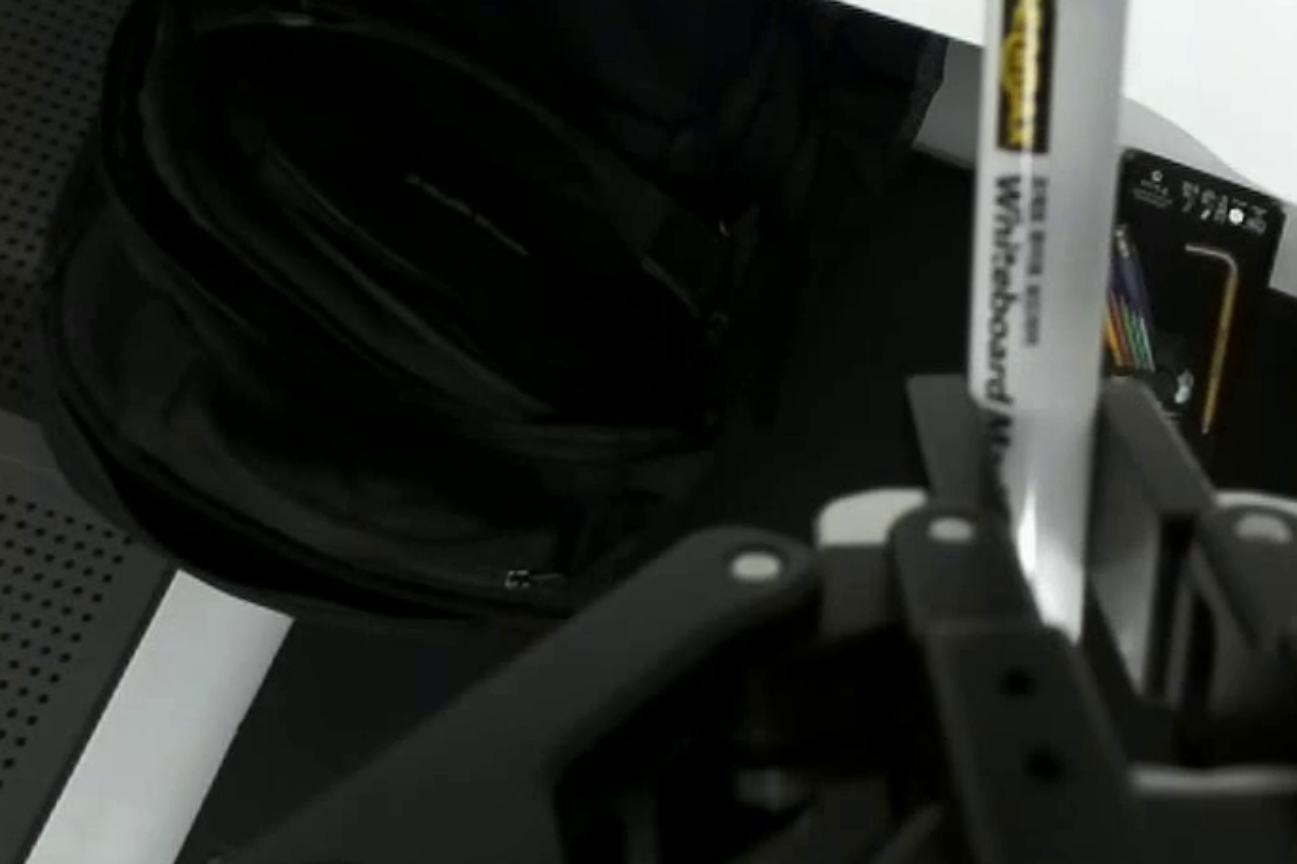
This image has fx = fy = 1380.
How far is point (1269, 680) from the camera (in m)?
0.105
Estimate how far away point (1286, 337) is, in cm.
80.9
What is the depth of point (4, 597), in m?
0.657
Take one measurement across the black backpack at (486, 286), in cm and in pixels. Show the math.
Actual size: about 31.9 cm
Endpoints: (63, 190), (775, 353)
Size in pixels = sqrt((775 - 63)^2 + (353 - 190)^2) = 730 px
